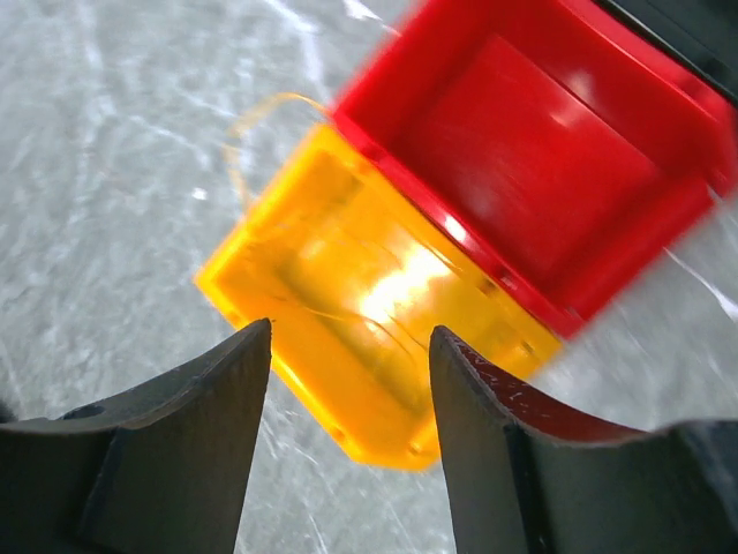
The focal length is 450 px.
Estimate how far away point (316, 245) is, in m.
0.322
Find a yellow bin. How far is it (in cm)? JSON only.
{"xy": [334, 259], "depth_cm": 32.0}
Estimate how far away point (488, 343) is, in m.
0.294
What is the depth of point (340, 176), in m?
0.279
